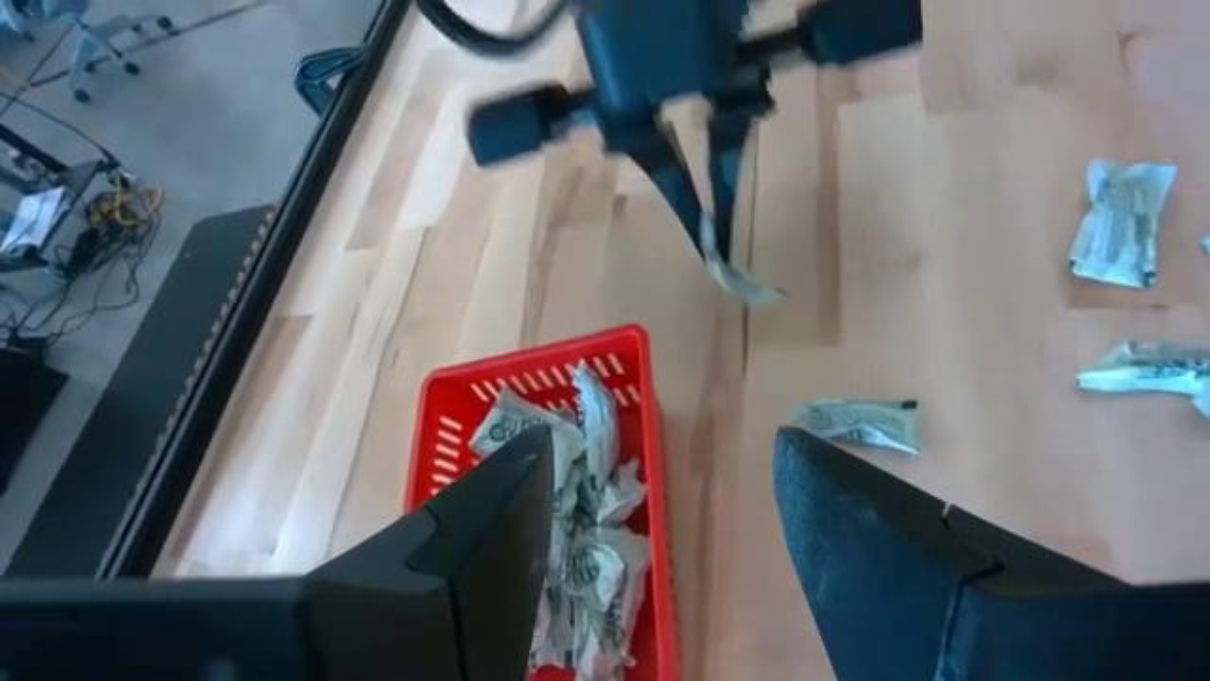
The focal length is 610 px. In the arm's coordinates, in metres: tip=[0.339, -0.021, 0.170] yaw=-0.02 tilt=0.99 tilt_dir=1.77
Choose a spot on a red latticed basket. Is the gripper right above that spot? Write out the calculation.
Red latticed basket: at (460, 388)
Spot straight below the gripper: (771, 623)
Gap right in the picture ≈ -0.125 m
Gap up in the picture ≈ 0.103 m
Picture right, in the arm's axes = (cos(yaw), sin(yaw)) = (cos(-0.02), sin(-0.02)) = (1.000, -0.020)
Picture up, in the arm's axes = (-sin(yaw), cos(yaw)) = (0.020, 1.000)
Move = gap right × picture right + gap up × picture up = -0.125 × (1.000, -0.020) + 0.103 × (0.020, 1.000) = (-0.123, 0.105) m
Goal = tip + move = (0.339, -0.021) + (-0.123, 0.105) = (0.216, 0.084) m
Length of the move = √((-0.123)² + 0.105²) = 0.162 m
Lined up (within 0.02 m)? 0.162 ≥ 0.02, so no
